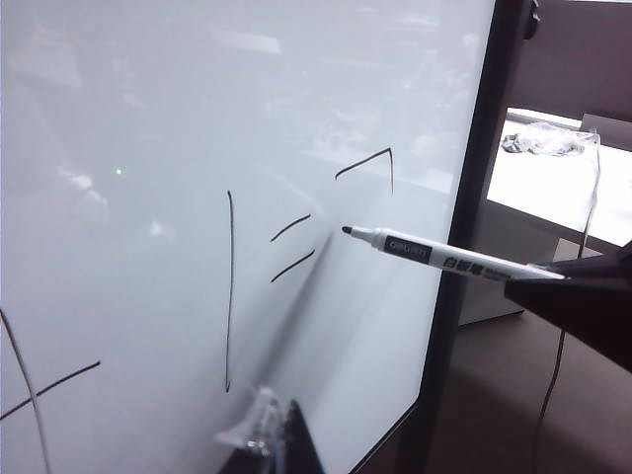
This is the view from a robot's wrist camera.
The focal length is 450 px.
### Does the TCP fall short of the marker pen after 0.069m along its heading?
Yes.

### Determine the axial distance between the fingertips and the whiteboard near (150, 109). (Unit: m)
0.111

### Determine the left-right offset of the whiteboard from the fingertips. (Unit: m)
0.059 left

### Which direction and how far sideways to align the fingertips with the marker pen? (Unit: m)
0.074 right

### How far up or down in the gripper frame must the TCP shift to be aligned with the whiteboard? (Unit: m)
0.039 up

